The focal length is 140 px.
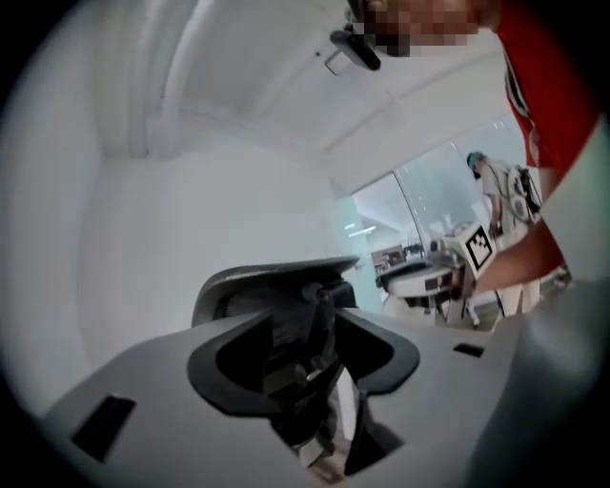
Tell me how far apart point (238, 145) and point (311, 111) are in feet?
4.296

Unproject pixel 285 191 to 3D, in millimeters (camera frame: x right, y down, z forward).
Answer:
(-216, -603, 1600)

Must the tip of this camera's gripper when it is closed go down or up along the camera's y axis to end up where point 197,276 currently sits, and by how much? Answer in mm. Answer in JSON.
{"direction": "down", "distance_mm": 177}

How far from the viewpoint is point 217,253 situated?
975 millimetres

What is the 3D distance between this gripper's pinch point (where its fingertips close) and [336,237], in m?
1.938

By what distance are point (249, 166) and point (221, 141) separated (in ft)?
1.335

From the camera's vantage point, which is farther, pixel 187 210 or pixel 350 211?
pixel 350 211

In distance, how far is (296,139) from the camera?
2021mm

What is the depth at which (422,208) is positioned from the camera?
7.165 feet

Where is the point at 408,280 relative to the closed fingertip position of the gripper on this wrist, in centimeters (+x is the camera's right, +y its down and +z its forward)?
(13.9, 0.0, 6.4)

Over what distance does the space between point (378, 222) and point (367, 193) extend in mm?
613

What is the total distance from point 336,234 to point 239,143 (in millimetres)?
1684

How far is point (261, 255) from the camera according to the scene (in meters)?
1.216

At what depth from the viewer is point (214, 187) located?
3.480 ft

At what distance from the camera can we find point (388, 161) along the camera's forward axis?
2.164 meters

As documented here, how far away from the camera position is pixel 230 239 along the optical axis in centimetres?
106.6

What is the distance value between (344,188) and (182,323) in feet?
9.764

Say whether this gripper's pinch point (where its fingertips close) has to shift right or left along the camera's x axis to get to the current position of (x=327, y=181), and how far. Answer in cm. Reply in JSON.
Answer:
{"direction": "right", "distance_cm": 37.8}

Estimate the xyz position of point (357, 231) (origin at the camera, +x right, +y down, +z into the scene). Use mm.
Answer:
(949, -213, 2446)

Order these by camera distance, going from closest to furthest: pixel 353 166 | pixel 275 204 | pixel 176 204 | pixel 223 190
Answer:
1. pixel 176 204
2. pixel 223 190
3. pixel 275 204
4. pixel 353 166

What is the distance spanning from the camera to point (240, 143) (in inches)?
52.89

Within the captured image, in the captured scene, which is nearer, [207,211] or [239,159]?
[207,211]

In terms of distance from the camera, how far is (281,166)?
166.6 cm

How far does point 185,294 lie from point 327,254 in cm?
149.4

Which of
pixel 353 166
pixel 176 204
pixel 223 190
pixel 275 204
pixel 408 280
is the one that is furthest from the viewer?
pixel 353 166

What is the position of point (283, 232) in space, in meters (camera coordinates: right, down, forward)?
(-0.208, -0.112, 1.439)
